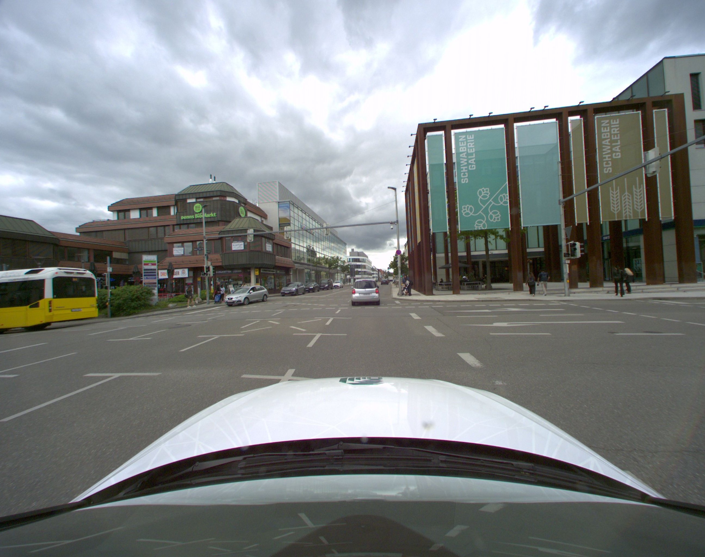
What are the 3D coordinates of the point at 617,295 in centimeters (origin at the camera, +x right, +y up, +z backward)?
(1501, -105, -1526)

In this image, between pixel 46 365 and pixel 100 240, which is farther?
pixel 100 240

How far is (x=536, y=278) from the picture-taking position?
1676 centimetres

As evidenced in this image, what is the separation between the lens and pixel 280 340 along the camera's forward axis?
6.79 metres

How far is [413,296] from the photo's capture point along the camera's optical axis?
18999 mm

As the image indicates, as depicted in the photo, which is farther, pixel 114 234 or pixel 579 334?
pixel 114 234

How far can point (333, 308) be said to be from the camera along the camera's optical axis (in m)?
14.0

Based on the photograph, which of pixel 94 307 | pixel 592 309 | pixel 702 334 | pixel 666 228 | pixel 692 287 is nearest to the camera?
pixel 702 334

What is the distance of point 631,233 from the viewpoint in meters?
23.1

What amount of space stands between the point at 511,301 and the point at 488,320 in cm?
695

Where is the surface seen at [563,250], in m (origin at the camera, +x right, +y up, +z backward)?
(12.45, 1.60, -15.92)

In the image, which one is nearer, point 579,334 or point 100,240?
point 579,334

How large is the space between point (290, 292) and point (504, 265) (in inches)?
1333

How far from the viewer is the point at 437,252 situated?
3637cm

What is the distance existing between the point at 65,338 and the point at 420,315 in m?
13.6

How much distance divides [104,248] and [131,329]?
3453cm

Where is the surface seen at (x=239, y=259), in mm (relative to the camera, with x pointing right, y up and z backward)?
(-13002, 1932, -29110)

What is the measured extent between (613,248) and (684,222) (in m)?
5.54

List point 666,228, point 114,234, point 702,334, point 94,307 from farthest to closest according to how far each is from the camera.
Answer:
point 114,234, point 666,228, point 94,307, point 702,334

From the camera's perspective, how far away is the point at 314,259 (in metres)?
52.3

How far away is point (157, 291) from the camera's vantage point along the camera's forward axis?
20549mm

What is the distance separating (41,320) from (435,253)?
34.0 metres

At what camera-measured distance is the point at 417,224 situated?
25.3 meters
